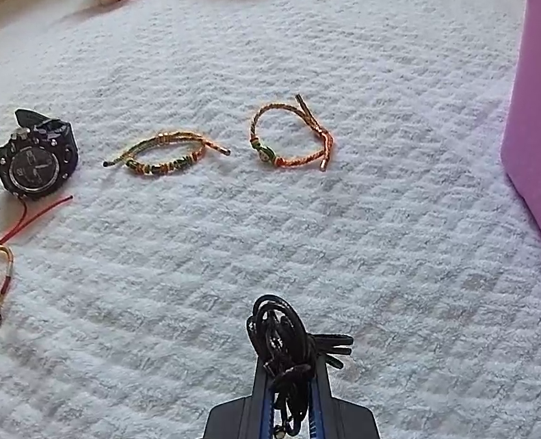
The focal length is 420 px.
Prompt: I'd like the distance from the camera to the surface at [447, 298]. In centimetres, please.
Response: 19.4 cm

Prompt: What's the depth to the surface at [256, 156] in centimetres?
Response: 27.8 cm

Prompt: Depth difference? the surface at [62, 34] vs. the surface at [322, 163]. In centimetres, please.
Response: 25.0 cm

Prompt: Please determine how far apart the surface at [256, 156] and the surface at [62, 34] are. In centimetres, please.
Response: 44.4 cm

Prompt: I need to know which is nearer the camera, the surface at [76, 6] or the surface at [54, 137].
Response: The surface at [54, 137]

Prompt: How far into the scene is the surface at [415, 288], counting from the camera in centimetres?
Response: 20.0 cm

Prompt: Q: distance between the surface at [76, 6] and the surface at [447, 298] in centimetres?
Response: 72.9 cm

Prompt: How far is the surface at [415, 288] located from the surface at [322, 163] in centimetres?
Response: 10.5 cm

